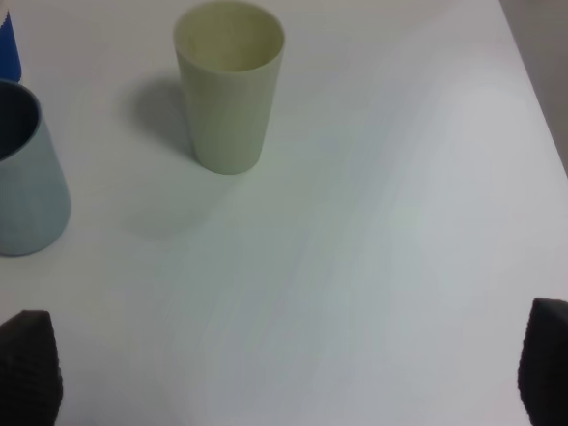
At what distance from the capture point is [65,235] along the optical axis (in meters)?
0.397

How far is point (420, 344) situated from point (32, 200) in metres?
0.255

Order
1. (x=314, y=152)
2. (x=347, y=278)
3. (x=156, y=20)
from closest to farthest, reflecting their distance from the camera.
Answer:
1. (x=347, y=278)
2. (x=314, y=152)
3. (x=156, y=20)

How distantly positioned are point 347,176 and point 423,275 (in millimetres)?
99

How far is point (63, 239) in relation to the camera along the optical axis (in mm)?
395

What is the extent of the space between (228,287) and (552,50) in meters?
0.569

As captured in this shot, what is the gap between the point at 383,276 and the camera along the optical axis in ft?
1.311

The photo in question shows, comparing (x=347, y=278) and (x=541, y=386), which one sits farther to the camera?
(x=347, y=278)

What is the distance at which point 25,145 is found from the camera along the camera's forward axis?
31.3 centimetres

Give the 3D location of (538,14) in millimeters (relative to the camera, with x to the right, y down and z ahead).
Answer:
(303, -237, 706)

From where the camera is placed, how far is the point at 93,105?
473 millimetres

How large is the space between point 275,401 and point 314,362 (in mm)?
34

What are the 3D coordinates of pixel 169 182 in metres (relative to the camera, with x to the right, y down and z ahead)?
(-0.085, -0.023, 0.433)

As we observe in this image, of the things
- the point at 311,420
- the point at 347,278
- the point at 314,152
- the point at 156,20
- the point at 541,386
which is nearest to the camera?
the point at 541,386

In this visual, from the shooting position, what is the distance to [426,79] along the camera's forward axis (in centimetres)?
53.1

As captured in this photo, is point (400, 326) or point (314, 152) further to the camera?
point (314, 152)

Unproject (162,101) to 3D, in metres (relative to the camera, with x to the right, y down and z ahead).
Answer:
(-0.101, -0.092, 0.483)

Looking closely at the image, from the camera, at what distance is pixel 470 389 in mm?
356

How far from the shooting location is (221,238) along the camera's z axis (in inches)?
16.02

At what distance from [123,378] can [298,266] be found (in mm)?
133

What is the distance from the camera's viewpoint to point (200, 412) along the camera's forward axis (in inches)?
13.10

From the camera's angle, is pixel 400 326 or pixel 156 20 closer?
pixel 400 326

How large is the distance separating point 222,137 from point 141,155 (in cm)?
8.1
